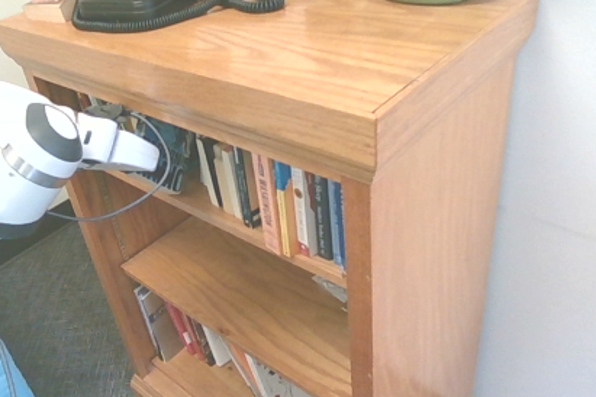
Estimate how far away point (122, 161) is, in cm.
83.1
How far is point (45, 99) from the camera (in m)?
0.808
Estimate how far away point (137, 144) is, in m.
0.843
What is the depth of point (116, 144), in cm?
83.4
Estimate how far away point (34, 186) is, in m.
0.728
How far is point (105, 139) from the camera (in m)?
0.817
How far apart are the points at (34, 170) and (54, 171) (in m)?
0.025
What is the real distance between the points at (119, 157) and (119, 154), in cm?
0.4
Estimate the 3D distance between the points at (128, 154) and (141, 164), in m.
0.026
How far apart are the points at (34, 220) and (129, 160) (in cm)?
15.9
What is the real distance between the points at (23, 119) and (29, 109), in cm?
2.0
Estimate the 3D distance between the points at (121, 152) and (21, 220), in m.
0.169
